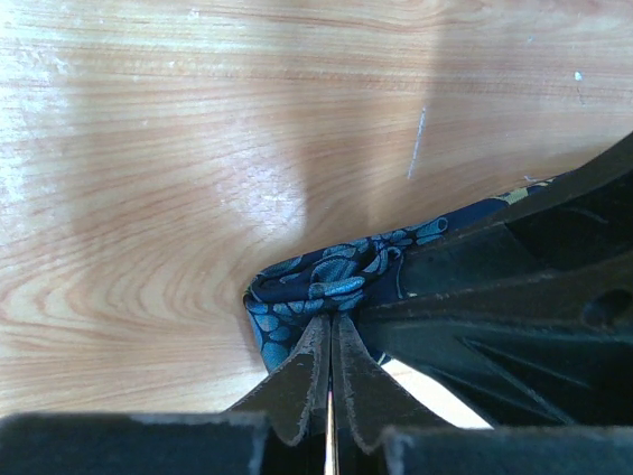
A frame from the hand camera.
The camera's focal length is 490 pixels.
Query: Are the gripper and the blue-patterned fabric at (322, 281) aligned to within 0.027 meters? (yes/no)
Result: Yes.
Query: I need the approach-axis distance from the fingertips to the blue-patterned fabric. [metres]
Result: 0.007 meters.
